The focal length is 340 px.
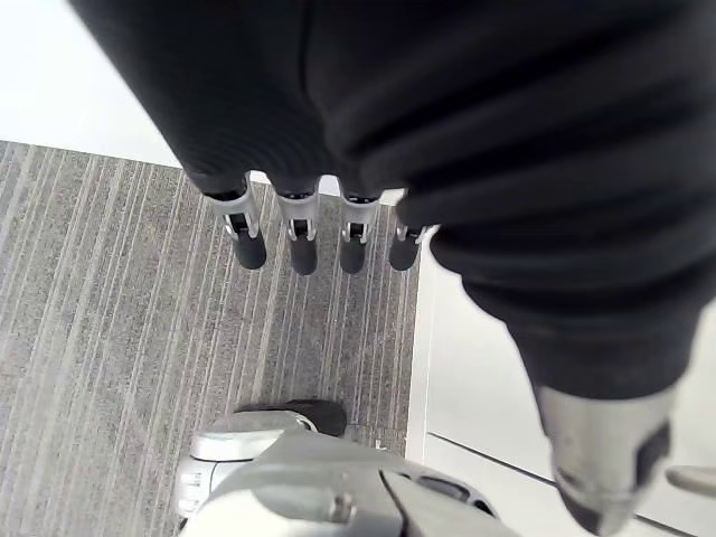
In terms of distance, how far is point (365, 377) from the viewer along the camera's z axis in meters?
0.577

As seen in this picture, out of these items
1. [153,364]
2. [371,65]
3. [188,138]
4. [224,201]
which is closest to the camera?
[371,65]

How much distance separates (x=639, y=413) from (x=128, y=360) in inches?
25.50

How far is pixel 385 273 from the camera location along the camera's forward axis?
0.614m

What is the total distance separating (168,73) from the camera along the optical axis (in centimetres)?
5.6

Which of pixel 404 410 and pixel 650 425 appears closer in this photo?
pixel 650 425

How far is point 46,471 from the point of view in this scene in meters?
0.495

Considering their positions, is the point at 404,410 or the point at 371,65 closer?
the point at 371,65

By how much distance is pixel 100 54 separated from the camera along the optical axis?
1.400 feet

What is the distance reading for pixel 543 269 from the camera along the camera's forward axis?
0.203 ft

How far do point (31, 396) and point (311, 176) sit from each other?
27.13 inches

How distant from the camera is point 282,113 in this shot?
0.213ft

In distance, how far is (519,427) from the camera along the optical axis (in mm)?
311

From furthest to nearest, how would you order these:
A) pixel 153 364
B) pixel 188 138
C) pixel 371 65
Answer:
pixel 153 364 → pixel 188 138 → pixel 371 65

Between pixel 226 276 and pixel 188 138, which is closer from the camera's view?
pixel 188 138

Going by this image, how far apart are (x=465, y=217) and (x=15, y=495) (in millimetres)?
760

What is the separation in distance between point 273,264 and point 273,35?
0.570 meters

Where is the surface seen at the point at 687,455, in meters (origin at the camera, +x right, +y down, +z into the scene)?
(0.148, 0.083, 0.156)

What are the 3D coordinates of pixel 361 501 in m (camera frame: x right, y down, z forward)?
(-0.002, 0.071, 0.108)

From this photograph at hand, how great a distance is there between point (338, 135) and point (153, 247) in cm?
63.1

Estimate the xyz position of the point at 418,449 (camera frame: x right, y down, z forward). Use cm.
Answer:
(7.8, 26.6, 52.6)

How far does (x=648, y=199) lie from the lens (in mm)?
48

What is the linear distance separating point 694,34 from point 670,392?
0.076m
